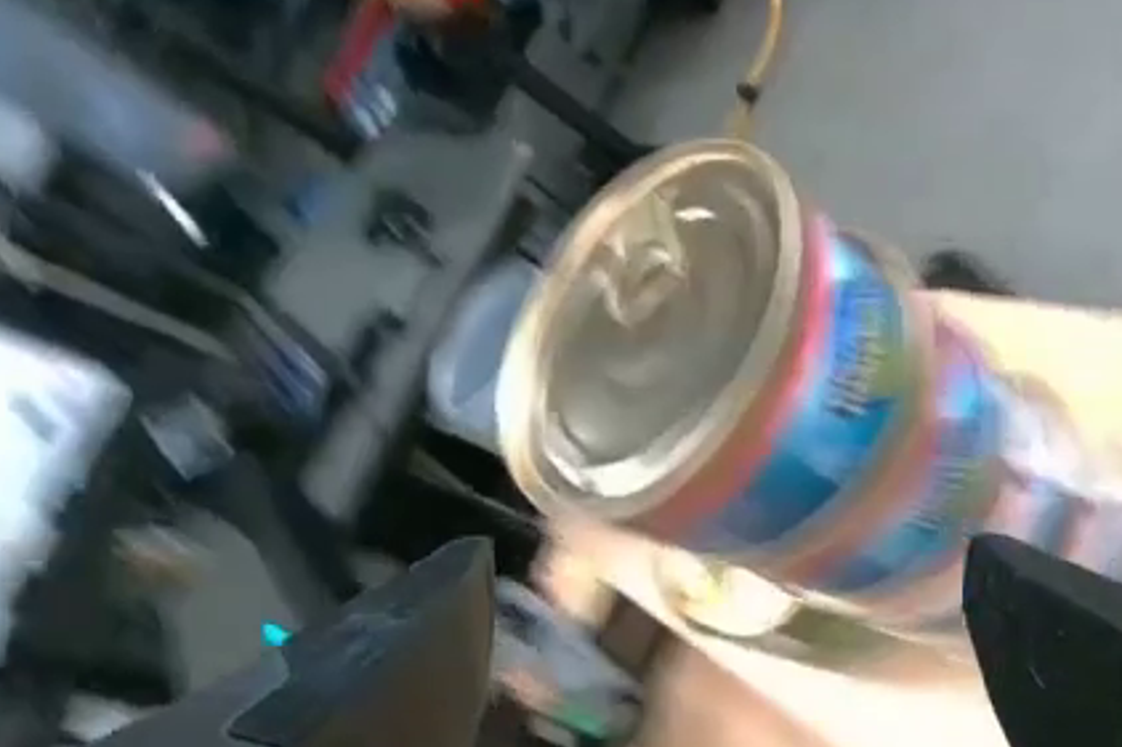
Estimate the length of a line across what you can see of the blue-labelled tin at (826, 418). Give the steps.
Real span ≈ 6.2 cm
Edge pixels: (772, 545), (887, 279)
Span in pixels = √((887 - 772)² + (545 - 279)²) = 290 px
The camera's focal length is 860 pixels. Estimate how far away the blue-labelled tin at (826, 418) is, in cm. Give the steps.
Depth = focal length × real span / span in pixels = 860 × 6.2 / 290 = 18.4 cm
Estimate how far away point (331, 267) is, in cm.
108.2
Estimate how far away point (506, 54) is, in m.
2.558
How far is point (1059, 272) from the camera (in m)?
1.528
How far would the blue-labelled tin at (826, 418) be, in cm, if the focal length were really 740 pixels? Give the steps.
Depth = focal length × real span / span in pixels = 740 × 6.2 / 290 = 15.8 cm
